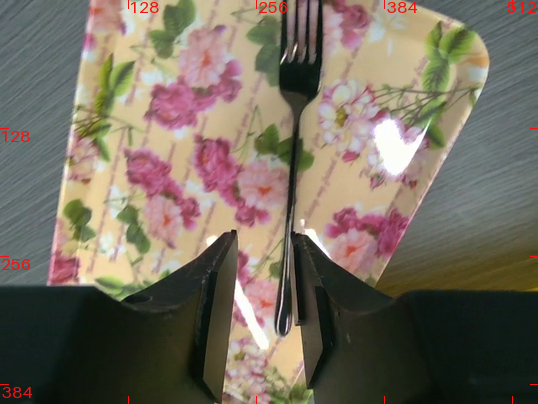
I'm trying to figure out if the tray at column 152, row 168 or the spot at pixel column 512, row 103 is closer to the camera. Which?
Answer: The spot at pixel column 512, row 103.
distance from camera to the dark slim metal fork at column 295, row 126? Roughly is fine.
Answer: 19 cm.
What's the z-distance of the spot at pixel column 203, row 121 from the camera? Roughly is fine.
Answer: 20 cm.
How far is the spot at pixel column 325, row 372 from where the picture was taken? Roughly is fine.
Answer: 7 cm.
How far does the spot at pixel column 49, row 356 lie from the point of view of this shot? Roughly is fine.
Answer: 3 cm.
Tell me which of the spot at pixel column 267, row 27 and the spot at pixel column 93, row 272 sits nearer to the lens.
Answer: The spot at pixel column 267, row 27.
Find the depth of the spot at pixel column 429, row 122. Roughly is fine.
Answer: 18 cm.
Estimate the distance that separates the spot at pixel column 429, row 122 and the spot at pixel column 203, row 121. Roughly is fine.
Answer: 13 cm.
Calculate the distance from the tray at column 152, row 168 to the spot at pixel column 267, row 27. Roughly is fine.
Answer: 11 cm.
